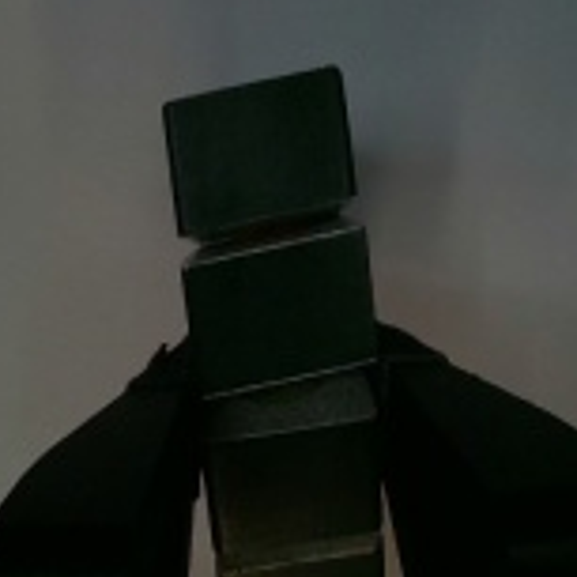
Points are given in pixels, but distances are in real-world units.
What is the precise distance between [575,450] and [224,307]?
0.181 feet

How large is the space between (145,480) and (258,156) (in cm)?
4.3

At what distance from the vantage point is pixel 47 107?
17.5 cm

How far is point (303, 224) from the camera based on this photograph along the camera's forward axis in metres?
0.103

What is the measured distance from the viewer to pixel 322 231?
100 millimetres

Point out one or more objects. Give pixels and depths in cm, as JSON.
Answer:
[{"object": "dark green sushi roll", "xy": [269, 258], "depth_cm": 9.9}]

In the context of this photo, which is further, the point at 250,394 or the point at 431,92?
the point at 431,92

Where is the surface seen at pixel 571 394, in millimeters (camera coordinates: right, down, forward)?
(85, 24, 183)

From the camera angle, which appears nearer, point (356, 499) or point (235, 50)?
point (356, 499)

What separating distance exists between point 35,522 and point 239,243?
0.154ft

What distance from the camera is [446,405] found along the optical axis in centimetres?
9.9

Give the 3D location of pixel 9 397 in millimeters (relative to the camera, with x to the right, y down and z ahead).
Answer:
(-94, 28, 193)

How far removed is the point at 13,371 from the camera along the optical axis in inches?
7.53

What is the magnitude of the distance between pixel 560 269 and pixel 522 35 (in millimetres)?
51

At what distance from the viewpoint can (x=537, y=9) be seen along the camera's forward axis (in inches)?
6.47

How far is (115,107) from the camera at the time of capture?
174 mm

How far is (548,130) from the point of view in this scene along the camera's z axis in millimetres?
170
